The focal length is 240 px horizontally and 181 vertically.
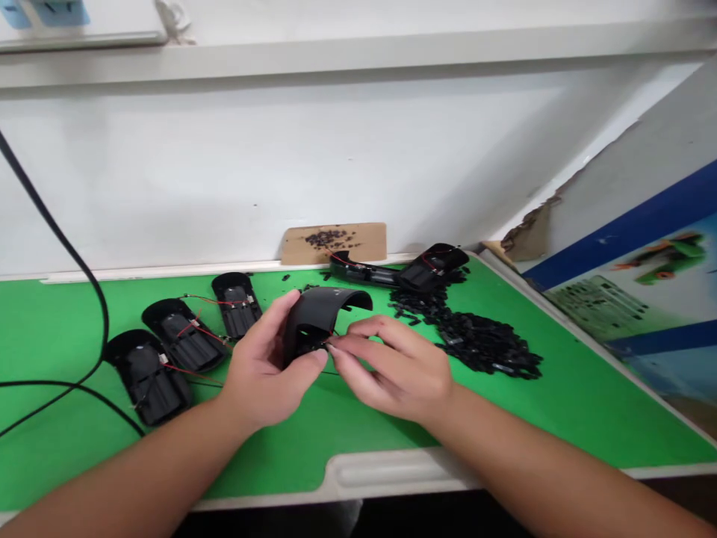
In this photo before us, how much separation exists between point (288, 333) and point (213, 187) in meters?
0.275

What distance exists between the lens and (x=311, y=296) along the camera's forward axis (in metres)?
0.184

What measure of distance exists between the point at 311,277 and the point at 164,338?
0.255 m

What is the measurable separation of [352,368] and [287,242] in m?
0.278

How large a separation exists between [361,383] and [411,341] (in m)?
0.059

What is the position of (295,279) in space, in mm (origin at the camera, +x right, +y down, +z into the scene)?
(-103, 23, 406)

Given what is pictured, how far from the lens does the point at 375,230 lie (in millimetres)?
442

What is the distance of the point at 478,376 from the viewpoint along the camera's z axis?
346 millimetres

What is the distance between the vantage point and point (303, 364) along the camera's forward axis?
7.15 inches

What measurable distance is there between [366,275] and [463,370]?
0.672 feet

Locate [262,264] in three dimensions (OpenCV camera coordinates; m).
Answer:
(-0.169, -0.012, 0.419)

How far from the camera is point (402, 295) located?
427 mm

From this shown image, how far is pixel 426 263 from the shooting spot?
464 mm

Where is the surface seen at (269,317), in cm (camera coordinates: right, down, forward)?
(-6.6, 5.0, 17.7)

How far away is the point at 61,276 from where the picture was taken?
11.05 inches

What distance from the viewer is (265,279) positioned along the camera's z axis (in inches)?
15.48

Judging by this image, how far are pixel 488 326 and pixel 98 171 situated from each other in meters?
0.572

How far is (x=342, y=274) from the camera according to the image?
0.411m
